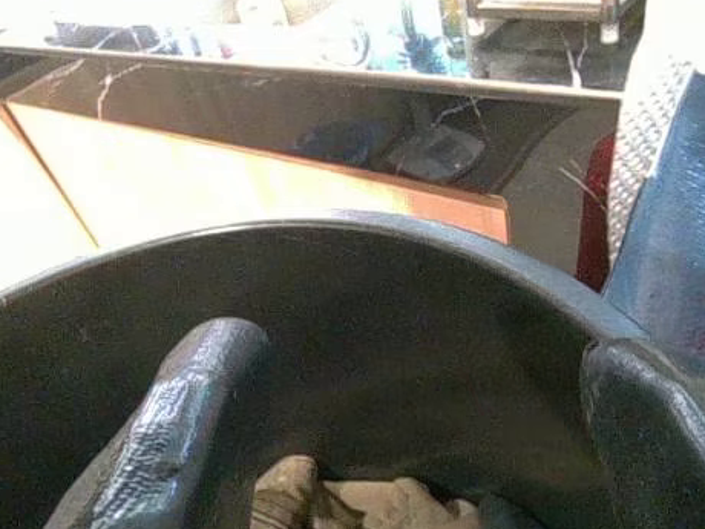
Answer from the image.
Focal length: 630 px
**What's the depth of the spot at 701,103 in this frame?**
approx. 0.269 m

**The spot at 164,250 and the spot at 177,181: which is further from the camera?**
the spot at 177,181

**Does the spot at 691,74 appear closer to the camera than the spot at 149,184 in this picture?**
yep

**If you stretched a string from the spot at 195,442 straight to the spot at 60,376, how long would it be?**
approx. 0.216 m

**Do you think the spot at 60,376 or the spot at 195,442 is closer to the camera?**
the spot at 195,442

